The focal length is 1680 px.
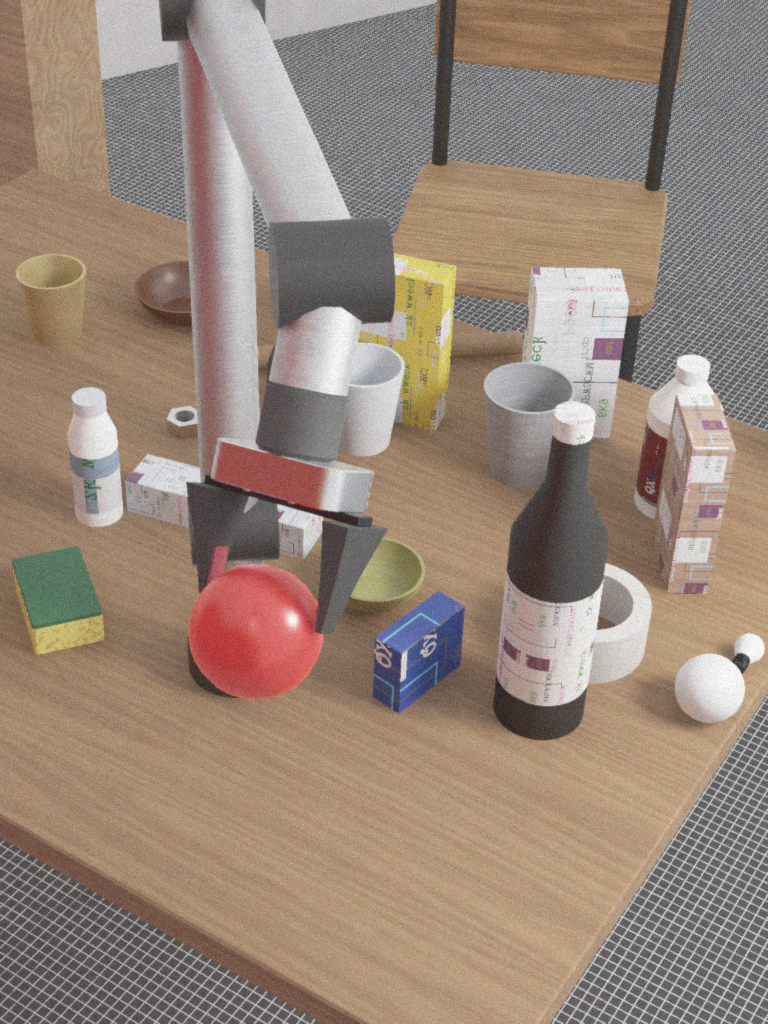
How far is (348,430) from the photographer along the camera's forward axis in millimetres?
1657

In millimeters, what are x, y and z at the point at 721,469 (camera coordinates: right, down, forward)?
(290, -36, 1440)

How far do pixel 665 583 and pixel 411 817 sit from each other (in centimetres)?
36.8

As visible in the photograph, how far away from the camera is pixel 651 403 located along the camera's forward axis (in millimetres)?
1565

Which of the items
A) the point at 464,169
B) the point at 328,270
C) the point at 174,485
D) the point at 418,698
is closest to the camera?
the point at 328,270

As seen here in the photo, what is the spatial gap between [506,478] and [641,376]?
173.1 cm

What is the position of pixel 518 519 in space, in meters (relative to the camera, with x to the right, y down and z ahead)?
(0.103, 0.006, 1.287)

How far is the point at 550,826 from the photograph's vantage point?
1306 mm

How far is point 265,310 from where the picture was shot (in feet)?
6.197

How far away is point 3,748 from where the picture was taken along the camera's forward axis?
1353 millimetres

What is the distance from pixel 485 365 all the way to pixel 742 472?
30.8cm

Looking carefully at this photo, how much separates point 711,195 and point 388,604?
2699 millimetres

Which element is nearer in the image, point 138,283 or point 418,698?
point 418,698

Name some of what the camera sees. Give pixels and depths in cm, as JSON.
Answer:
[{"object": "box", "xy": [579, 332], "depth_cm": 163.5}]

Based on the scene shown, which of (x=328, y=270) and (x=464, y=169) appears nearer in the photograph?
(x=328, y=270)

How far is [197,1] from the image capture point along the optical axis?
43.20 inches

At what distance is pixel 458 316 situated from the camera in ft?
11.369

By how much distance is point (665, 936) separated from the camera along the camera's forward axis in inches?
88.50
